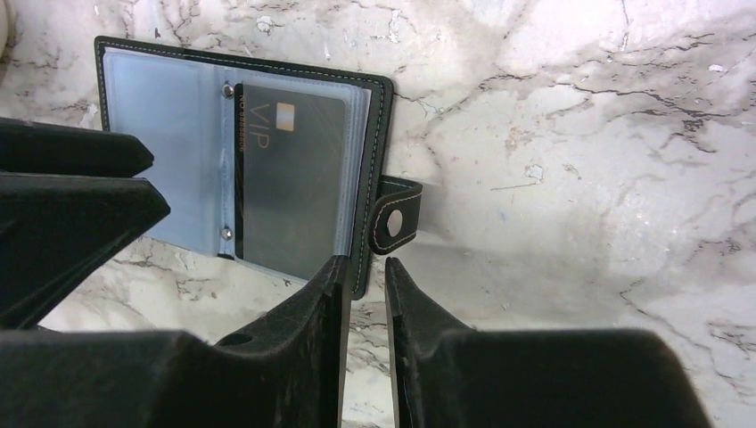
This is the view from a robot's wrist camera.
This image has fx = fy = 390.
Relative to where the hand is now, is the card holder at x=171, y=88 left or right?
Left.
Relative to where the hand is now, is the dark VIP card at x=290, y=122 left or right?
Left.
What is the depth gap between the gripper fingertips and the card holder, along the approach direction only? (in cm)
8.1 centimetres.
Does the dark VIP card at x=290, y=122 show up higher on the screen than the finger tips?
Yes.
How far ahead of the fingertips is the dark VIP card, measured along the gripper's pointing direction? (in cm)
5.4 centimetres.
